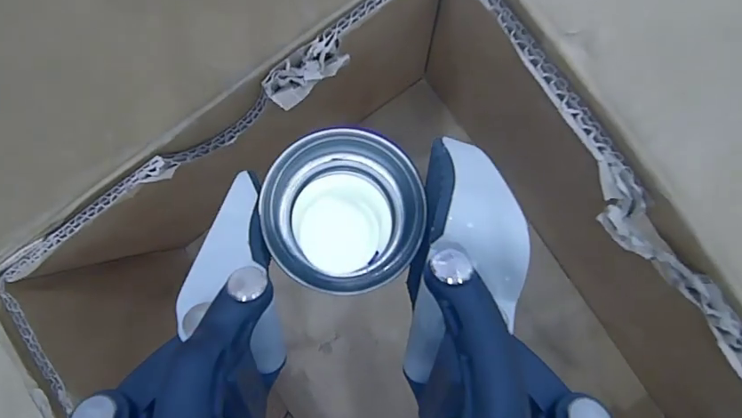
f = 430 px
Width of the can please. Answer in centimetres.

4.0 cm

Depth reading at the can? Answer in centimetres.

10.0 cm

